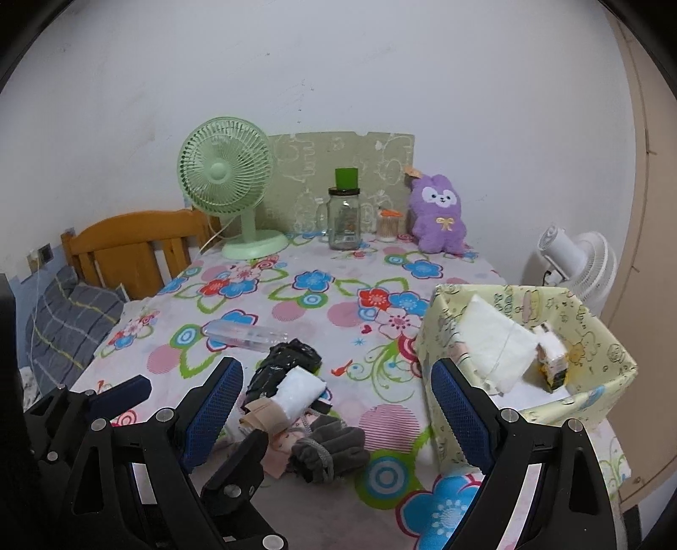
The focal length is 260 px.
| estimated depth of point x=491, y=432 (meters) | 0.06 |
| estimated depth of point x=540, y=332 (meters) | 0.20 |
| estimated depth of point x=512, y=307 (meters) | 0.24 |
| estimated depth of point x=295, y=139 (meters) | 0.60 |
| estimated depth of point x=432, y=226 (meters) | 0.55 |
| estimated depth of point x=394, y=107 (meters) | 0.54 |
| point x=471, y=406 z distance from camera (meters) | 0.08 |
